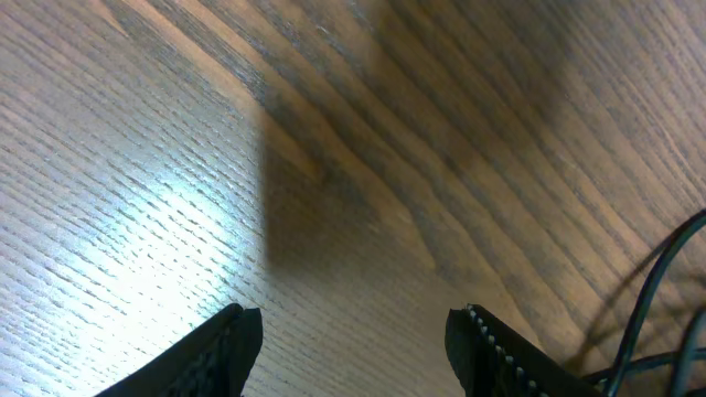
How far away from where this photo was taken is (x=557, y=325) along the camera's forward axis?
0.164m

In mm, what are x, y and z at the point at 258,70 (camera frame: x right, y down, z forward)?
(-32, -43, 118)

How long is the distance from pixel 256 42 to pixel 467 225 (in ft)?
0.337

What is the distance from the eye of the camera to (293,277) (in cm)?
13.6

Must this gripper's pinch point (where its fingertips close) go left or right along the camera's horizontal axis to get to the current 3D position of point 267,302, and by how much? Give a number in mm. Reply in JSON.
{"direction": "left", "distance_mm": 33}

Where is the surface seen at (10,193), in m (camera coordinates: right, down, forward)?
(-0.110, -0.002, 0.113)

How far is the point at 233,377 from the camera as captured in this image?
0.090 metres

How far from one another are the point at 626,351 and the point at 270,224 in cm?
18.1

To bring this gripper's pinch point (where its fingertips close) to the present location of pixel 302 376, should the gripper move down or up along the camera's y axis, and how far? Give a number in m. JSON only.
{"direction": "down", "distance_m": 0.040}

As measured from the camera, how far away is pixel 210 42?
11.4 centimetres

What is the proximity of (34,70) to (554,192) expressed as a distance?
18.8 cm

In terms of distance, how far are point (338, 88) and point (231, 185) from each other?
5.0 centimetres

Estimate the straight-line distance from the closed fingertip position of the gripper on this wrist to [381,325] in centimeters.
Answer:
5.7

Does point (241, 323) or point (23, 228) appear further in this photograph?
point (23, 228)

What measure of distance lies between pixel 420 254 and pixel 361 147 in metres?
0.049

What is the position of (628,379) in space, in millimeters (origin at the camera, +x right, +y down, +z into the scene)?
(139, 92, 180)

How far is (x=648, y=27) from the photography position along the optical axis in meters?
0.139

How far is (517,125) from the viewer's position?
0.139 metres

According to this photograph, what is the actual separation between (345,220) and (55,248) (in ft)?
0.325

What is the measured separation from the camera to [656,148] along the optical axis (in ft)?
0.500

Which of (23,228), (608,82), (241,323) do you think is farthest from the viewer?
(608,82)

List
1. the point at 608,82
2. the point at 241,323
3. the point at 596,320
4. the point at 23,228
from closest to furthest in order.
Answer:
the point at 241,323, the point at 23,228, the point at 608,82, the point at 596,320

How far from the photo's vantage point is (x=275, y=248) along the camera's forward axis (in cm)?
13.3

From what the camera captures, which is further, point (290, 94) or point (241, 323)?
point (290, 94)

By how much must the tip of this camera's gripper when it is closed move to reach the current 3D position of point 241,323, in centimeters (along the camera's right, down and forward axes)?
(-3.0, 0.0, 0.1)

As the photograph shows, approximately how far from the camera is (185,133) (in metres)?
0.119

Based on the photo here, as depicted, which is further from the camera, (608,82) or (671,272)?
(671,272)
